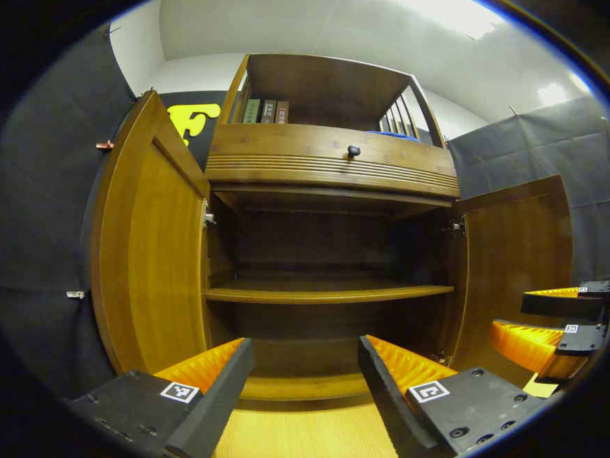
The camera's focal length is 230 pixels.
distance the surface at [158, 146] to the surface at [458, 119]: 235.3 centimetres.
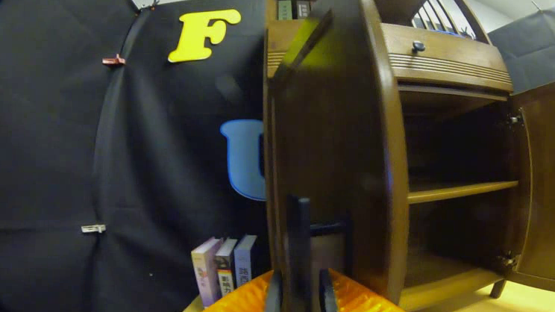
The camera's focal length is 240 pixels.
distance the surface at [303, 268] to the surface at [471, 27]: 78.5 centimetres.
